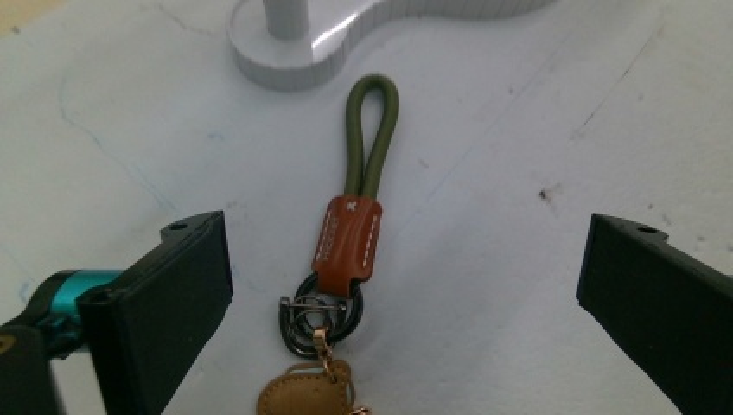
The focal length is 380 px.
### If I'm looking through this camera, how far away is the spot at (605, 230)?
89 mm

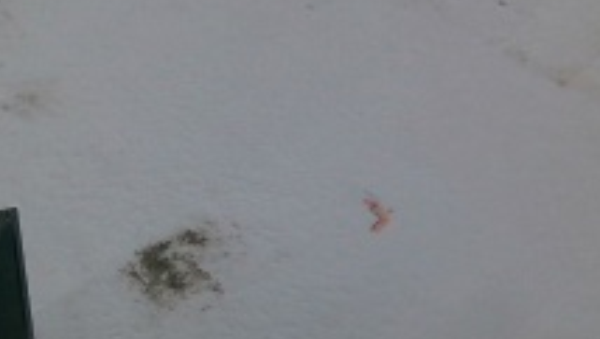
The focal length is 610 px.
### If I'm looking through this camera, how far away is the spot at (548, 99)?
210 mm

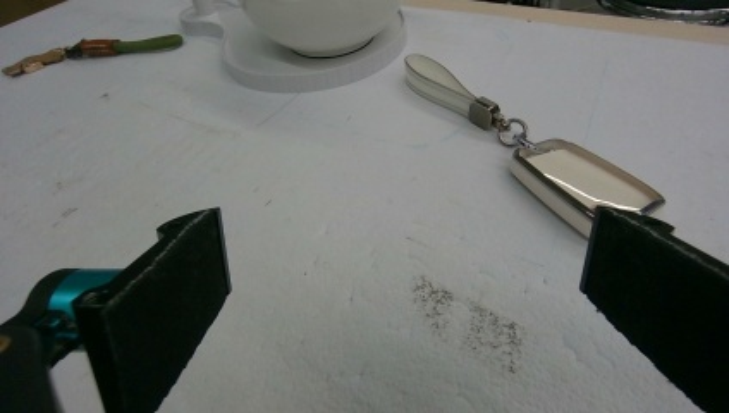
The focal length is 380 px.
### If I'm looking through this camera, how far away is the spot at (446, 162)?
223 mm

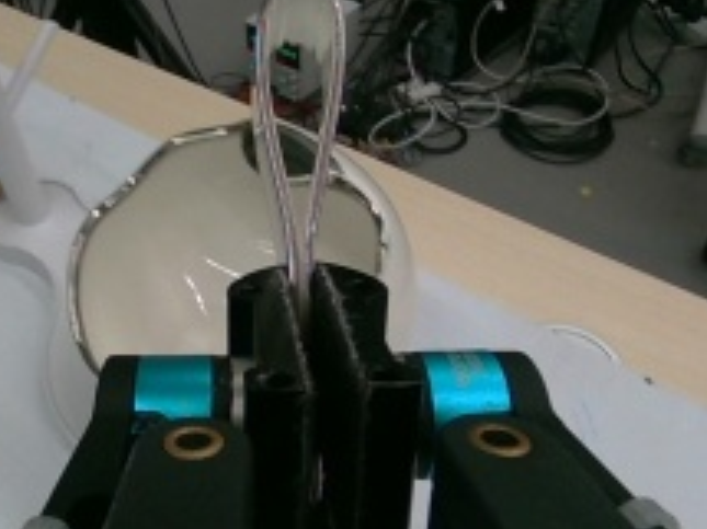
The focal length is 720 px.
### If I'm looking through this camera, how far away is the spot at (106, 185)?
423 mm

